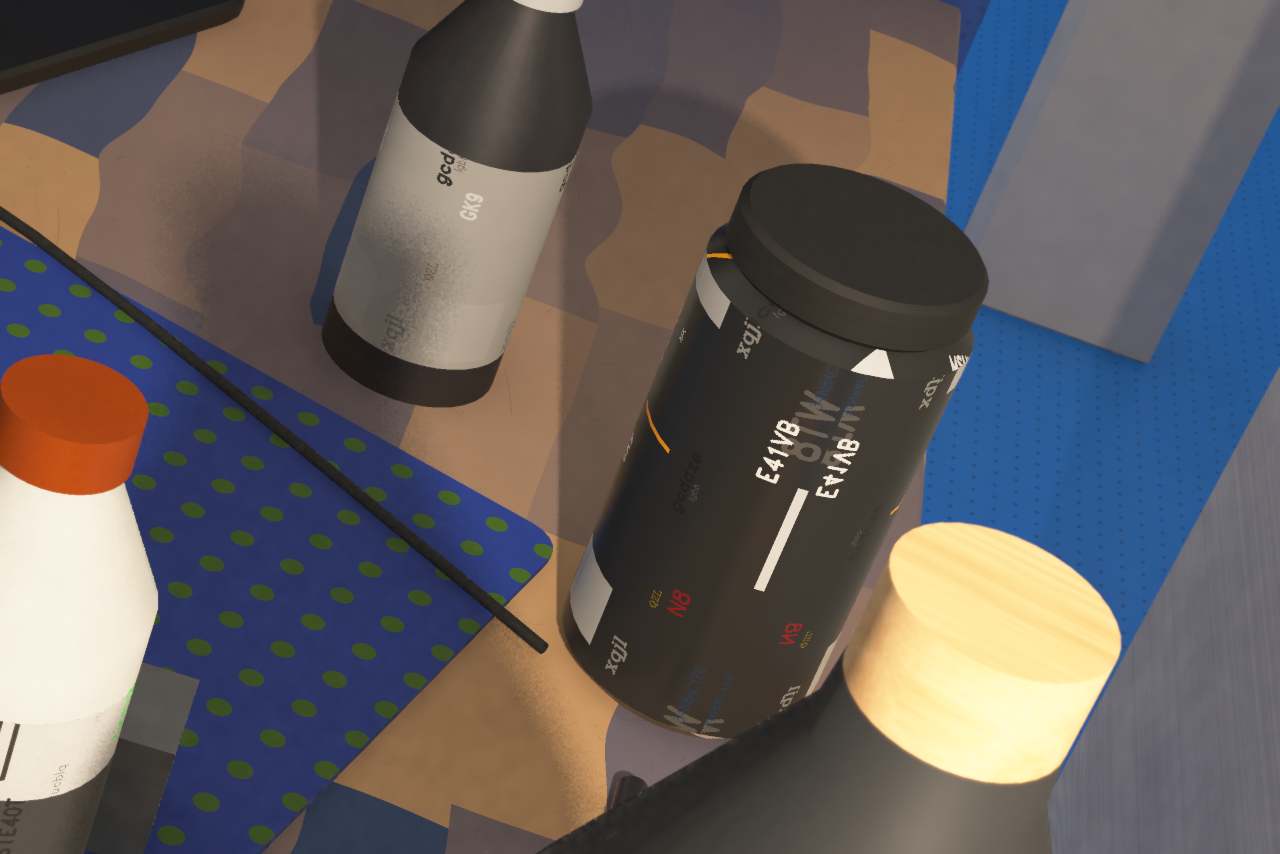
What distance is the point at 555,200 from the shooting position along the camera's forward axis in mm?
902

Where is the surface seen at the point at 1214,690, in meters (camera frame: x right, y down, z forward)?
(0.262, 0.120, 1.345)

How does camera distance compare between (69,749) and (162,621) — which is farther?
(162,621)

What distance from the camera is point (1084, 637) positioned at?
0.355m

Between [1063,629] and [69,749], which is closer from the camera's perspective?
[1063,629]

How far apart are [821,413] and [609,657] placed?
0.345 feet

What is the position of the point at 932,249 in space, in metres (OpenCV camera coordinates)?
(0.078, -0.047, 0.784)

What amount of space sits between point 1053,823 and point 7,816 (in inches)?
39.32

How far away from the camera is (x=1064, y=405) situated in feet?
8.623

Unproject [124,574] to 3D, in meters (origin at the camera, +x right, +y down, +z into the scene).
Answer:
(-0.106, 0.030, 0.607)

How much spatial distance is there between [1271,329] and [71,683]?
2408mm

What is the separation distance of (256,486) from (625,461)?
11.5cm

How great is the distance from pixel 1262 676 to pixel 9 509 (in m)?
0.801

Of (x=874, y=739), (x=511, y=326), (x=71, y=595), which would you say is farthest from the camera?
(x=511, y=326)

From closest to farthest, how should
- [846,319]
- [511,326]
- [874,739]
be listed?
[874,739] < [846,319] < [511,326]

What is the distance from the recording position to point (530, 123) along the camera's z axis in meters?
0.872

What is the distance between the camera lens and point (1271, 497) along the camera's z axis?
1.363 meters

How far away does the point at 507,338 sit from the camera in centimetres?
93.3

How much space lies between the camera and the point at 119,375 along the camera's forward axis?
1.985ft

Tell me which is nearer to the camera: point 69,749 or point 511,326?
point 69,749

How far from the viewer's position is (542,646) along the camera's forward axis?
83.5 centimetres

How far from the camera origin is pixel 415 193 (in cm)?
88.8

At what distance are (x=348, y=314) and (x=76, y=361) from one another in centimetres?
31.7
